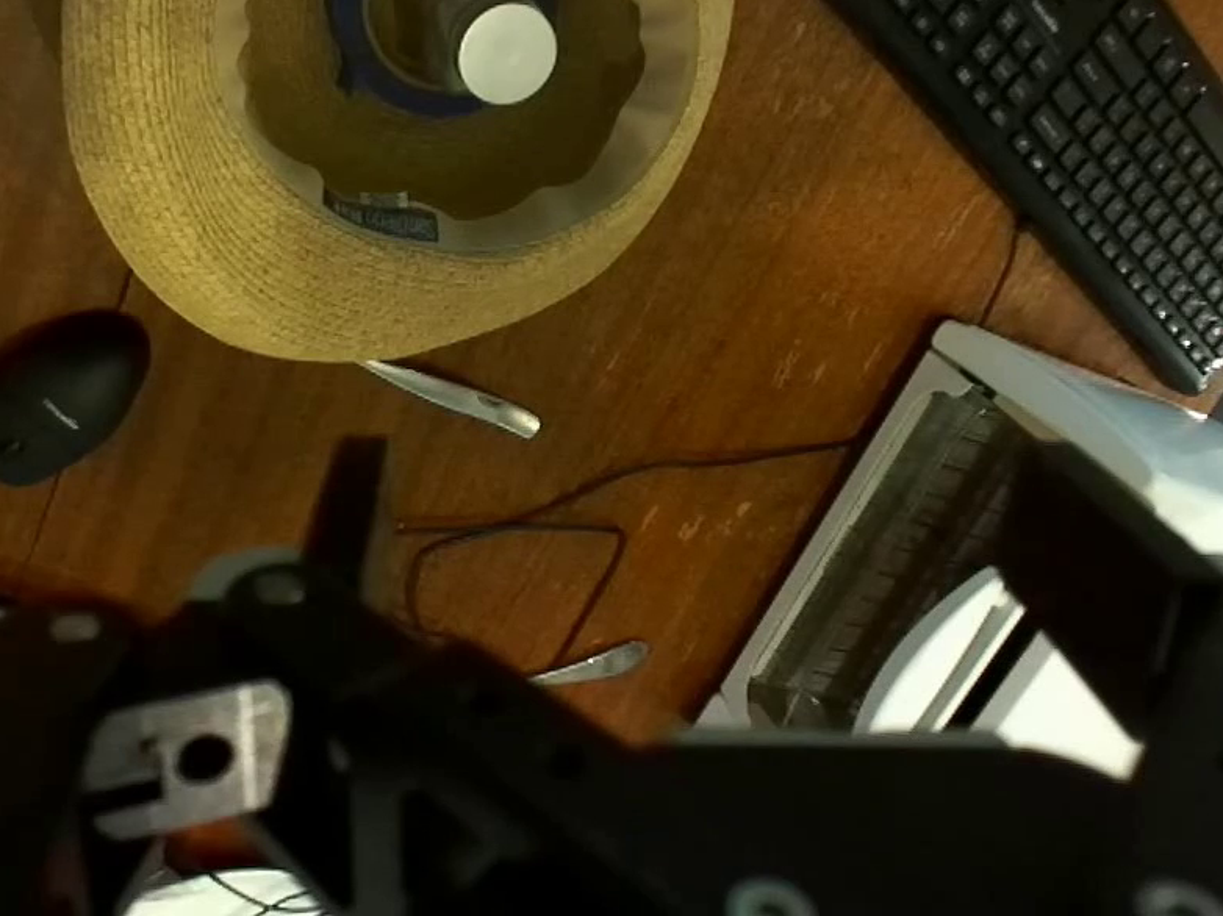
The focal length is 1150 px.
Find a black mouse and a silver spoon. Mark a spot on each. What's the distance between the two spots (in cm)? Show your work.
Black mouse: at (41, 405), depth ~ 56.1 cm
Silver spoon: at (618, 660), depth ~ 79.0 cm
Gap in the image plane ~ 36.1 cm
Depth gap = 79.0 - 56.1 = 22.9 cm
Total distance = sqrt(gap in the image plane**2 + depth gap**2) = sqrt(36.1**2 + 22.9**2) = 42.8 cm
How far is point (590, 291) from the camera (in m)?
0.66
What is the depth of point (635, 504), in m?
0.73
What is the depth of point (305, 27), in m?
0.53
